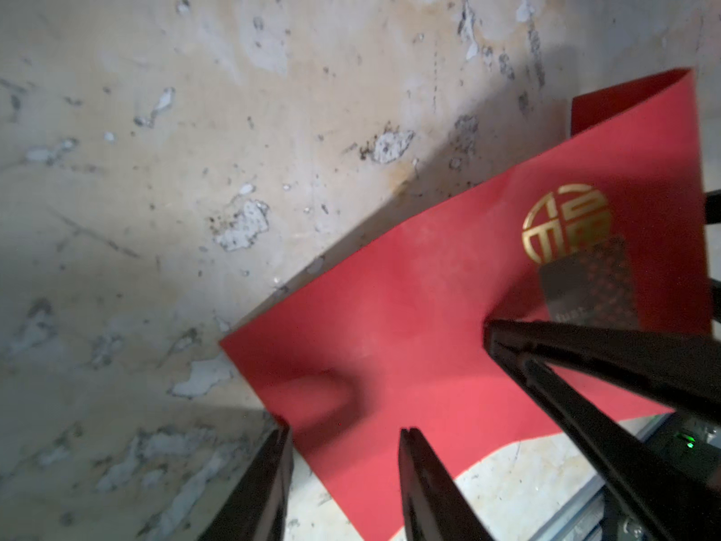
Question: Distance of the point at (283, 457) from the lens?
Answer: 84 millimetres.

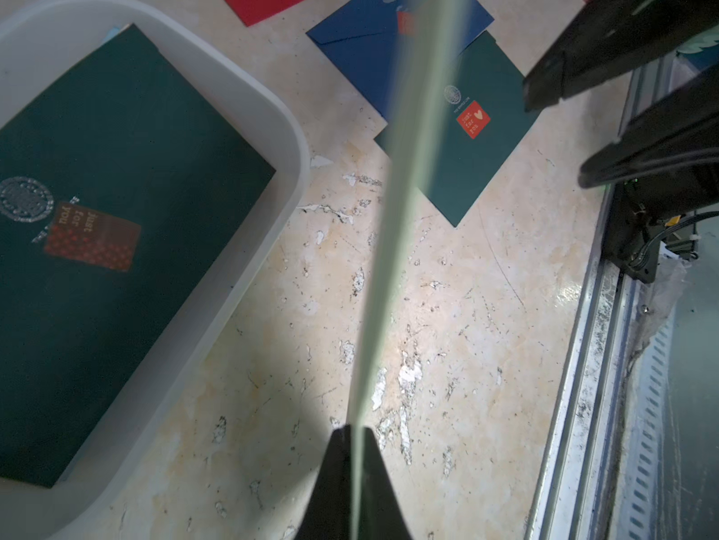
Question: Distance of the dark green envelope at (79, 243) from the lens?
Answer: 159 millimetres.

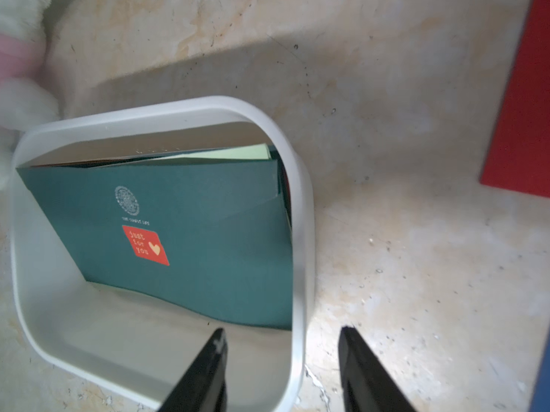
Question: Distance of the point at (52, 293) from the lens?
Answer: 203 millimetres.

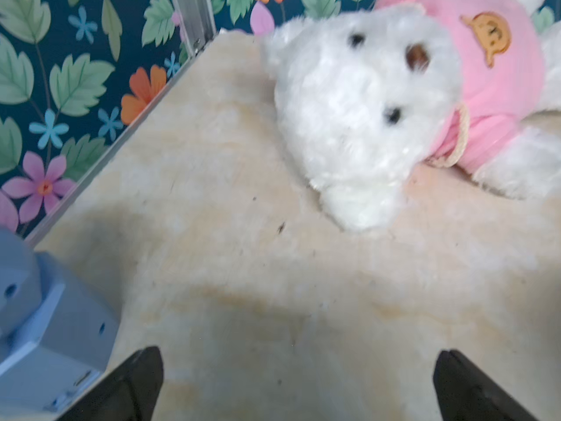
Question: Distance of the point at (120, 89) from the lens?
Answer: 331 millimetres.

